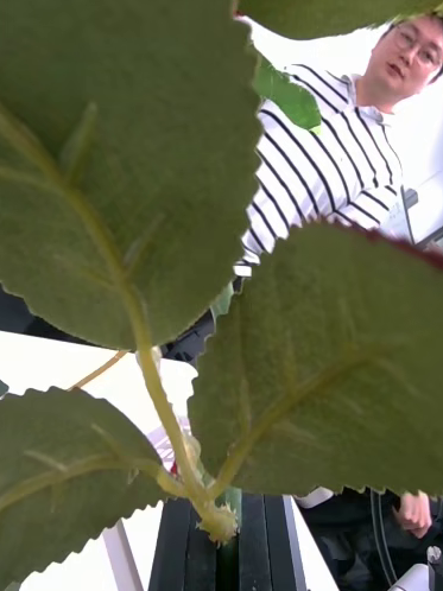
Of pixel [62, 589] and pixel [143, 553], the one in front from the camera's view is pixel [62, 589].
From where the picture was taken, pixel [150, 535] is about 52.8 cm away.
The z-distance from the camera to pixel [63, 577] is 45.4 cm.
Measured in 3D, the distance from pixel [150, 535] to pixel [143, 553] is 1.8 cm.
